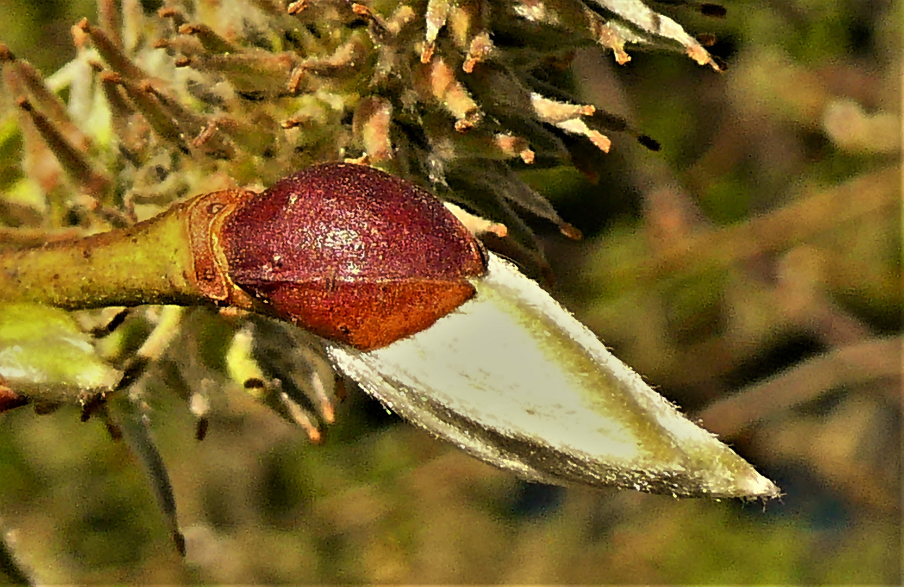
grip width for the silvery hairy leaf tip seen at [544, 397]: 0.4 cm
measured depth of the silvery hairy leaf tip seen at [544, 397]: 3.3 cm
